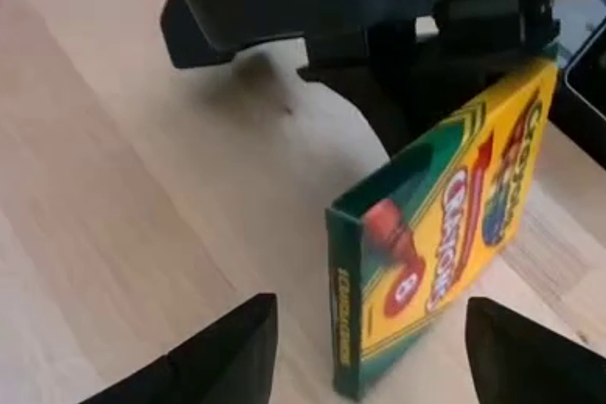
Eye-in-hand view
Operator: How far forward along the gripper's axis does the yellow-green crayon box at pixel (443,240) sit relative to the gripper's fingertips?
Robot: 1.4 inches.
Operator: The yellow-green crayon box at pixel (443,240), relative to the gripper: left side or right side?
Robot: Right.
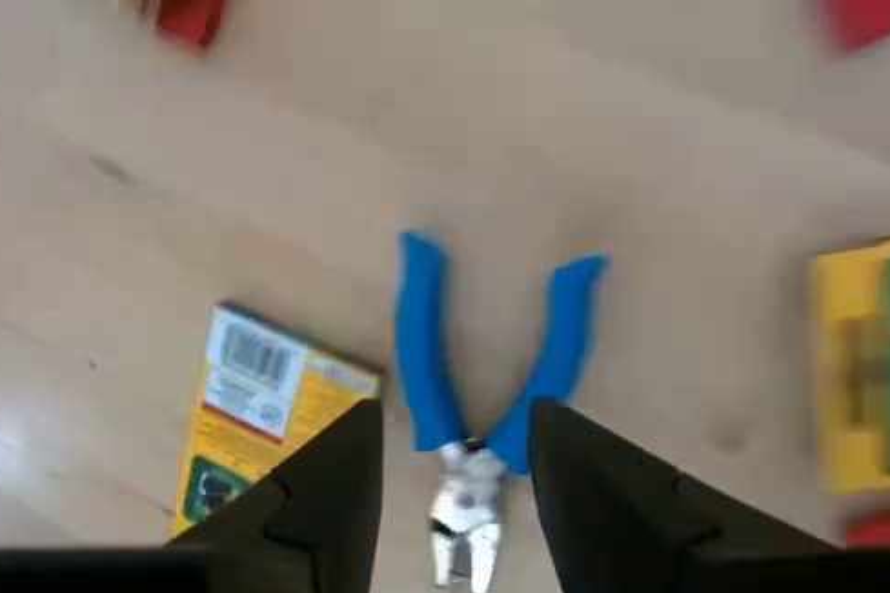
Operator: How far forward along the gripper's axis does the blue-handled pliers at pixel (426,373) sit relative to the gripper's fingertips?
Robot: 3.5 inches.
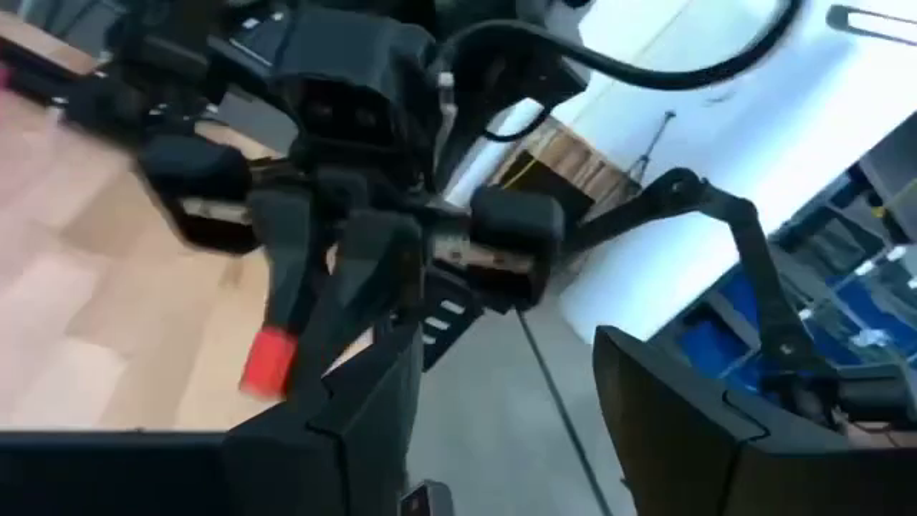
Operator: How far forward along the gripper's axis does the raised red block sit relative to the gripper's fingertips?
Robot: 1.8 inches.
